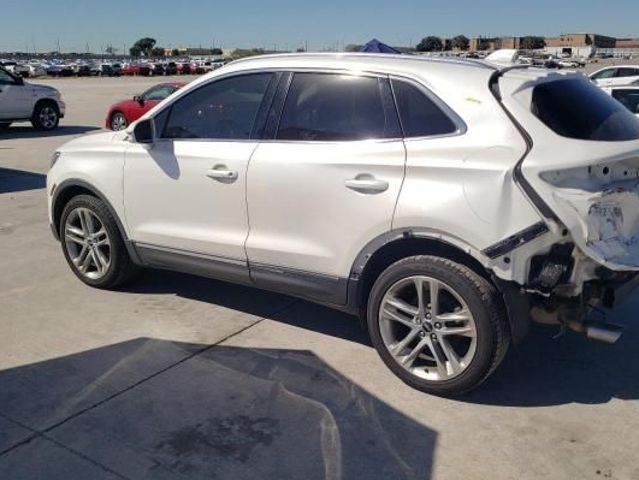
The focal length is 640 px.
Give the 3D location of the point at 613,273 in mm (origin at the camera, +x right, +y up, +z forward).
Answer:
(1541, -177, 3306)

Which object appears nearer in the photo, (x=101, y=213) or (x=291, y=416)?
(x=291, y=416)

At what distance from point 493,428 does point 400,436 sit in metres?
0.50

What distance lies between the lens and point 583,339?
4.34 m

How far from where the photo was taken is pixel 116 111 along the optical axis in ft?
53.5

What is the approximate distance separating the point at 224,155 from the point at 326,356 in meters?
1.46

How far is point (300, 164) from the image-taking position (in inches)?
152

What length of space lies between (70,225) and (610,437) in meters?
4.23

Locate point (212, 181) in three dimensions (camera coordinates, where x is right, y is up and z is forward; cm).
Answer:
(-71, 39, 429)

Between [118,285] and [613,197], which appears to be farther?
[118,285]

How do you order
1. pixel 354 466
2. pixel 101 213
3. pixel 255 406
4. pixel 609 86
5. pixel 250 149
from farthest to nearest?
pixel 609 86 > pixel 101 213 > pixel 250 149 > pixel 255 406 > pixel 354 466

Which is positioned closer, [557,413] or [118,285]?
[557,413]

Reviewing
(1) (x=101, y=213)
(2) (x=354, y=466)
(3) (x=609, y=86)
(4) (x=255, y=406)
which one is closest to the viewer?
(2) (x=354, y=466)

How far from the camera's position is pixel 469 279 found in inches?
130

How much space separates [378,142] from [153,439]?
6.46 feet

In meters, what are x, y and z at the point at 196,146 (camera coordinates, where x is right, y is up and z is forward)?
(-0.83, 0.64, 4.39)

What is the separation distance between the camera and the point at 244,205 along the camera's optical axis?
4.15 meters

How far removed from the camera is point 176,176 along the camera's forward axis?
4465mm

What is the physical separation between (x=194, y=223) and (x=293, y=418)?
1676 millimetres

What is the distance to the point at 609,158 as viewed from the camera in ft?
10.5

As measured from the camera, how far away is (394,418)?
3.36m

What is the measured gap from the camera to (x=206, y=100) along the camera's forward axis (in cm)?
448

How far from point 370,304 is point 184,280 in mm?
2329
